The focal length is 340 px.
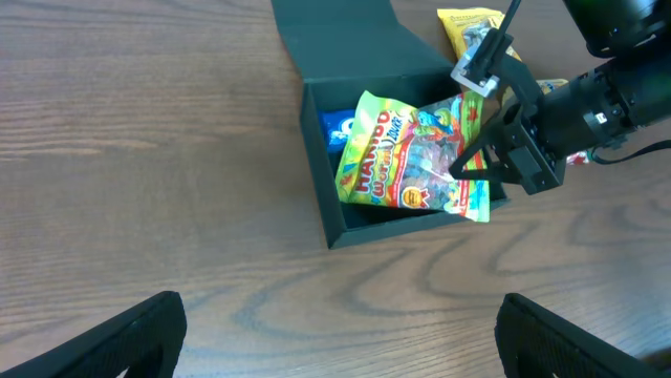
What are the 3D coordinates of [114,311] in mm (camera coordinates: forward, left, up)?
(343, 226, -123)

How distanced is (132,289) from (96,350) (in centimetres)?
34.3

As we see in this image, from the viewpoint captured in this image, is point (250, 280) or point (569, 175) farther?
point (569, 175)

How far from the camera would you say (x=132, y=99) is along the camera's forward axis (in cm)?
42.8

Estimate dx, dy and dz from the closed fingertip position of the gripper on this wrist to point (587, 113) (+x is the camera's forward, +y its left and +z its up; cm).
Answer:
(15.5, -18.6, 9.0)

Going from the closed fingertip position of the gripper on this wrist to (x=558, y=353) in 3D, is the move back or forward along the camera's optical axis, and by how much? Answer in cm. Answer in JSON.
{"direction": "back", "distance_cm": 2.6}

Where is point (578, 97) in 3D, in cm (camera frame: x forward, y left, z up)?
(25.5, -18.2, 7.0)

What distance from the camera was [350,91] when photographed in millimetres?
406

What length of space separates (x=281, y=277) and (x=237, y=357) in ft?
0.297

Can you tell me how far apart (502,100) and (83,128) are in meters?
0.470

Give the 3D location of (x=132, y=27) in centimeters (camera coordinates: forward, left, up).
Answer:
(46.6, 28.3, 22.4)

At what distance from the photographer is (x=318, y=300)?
1.250ft

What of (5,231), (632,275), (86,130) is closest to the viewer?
(5,231)

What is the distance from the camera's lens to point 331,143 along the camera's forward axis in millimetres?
425

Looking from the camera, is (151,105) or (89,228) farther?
(151,105)

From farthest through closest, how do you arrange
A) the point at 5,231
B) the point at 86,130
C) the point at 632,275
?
the point at 632,275 > the point at 86,130 > the point at 5,231

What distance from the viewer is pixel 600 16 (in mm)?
221

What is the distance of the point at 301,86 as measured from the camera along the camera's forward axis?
1.572 ft

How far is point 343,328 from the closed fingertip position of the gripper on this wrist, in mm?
304

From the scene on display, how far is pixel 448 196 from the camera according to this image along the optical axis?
0.357 m

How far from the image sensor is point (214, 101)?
44.7 centimetres

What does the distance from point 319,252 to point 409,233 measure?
116 mm

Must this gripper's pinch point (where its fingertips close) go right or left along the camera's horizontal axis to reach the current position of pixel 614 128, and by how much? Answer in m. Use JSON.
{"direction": "right", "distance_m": 0.204}

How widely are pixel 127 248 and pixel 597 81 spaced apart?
45.8 cm

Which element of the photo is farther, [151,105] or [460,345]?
[151,105]

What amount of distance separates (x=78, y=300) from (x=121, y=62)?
0.299 m

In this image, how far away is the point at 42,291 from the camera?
33.8 cm
